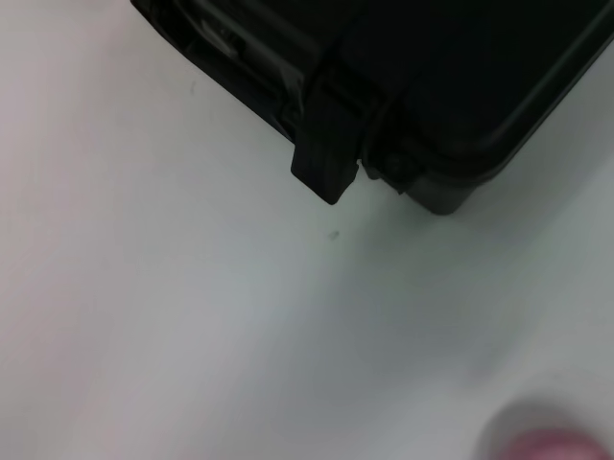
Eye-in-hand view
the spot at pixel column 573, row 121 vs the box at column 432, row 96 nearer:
the box at column 432, row 96
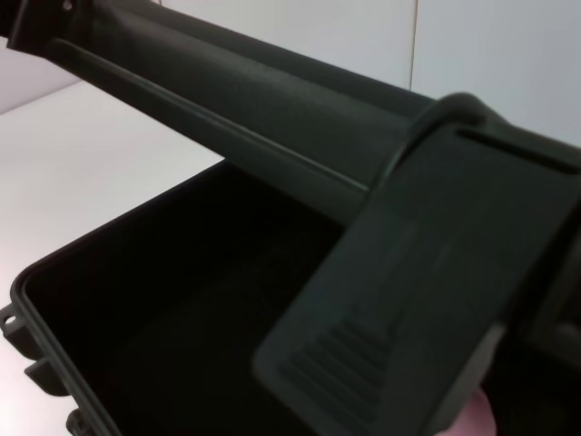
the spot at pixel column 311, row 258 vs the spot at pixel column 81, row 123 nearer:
the spot at pixel column 311, row 258
